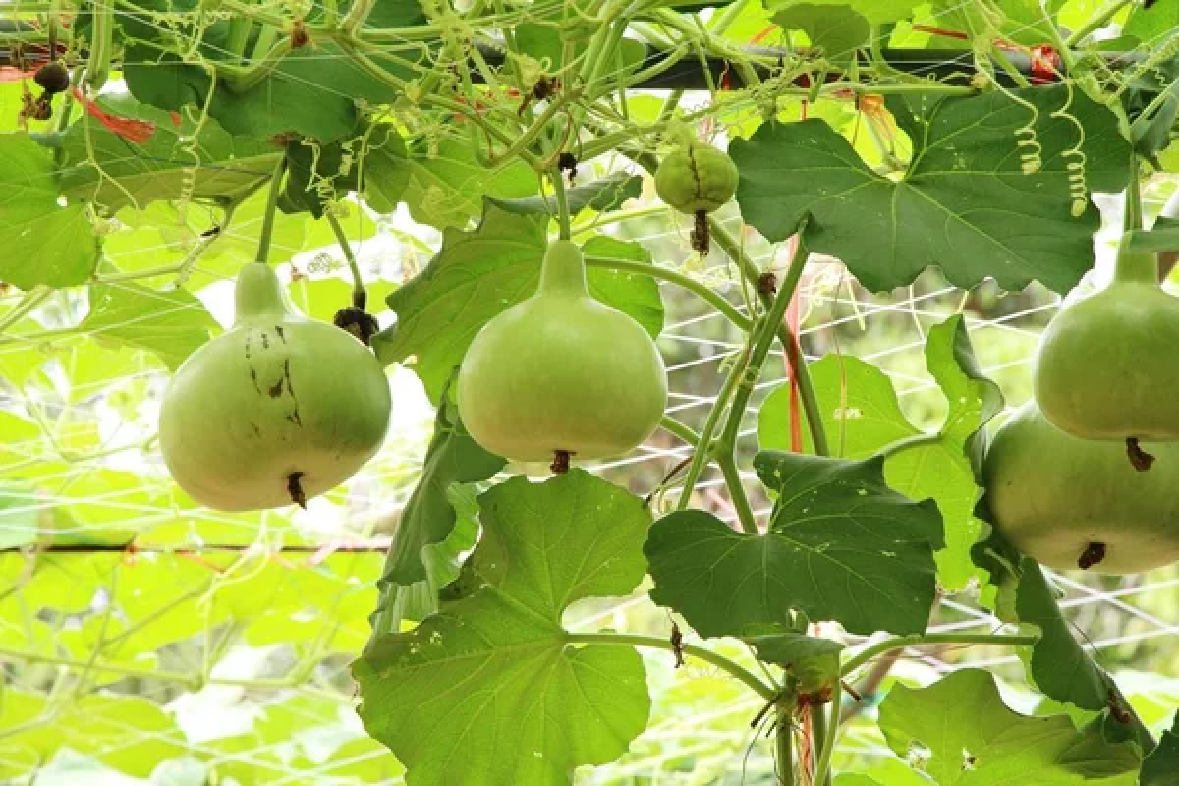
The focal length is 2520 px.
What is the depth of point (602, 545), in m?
1.666
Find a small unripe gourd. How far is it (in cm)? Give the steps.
Location: (272, 405)
Edge pixels: (177, 484), (354, 336)
Size in the image = √((354 - 177)² + (484 - 336)²) = 231 px
Actual size ≈ 13.5 cm
Distance = focal length · actual size / size in the image = 2520 · 13.5 / 231 = 147.3 cm
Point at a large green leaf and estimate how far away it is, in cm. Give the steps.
Location: (942, 189)
Edge pixels: (737, 197), (1122, 185)
Size in the image = √((1122 - 737)² + (197 - 185)²) = 385 px
Actual size ≈ 22.5 cm
Distance = focal length · actual size / size in the image = 2520 · 22.5 / 385 = 147.3 cm
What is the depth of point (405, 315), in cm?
167.6
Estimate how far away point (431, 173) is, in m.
1.783
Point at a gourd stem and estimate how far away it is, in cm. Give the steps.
Location: (684, 649)
Edge pixels: (566, 633), (777, 692)
Size in the image = √((777 - 566)² + (692 - 633)²) = 219 px
Actual size ≈ 14.3 cm
Distance = focal length · actual size / size in the image = 2520 · 14.3 / 219 = 164.5 cm
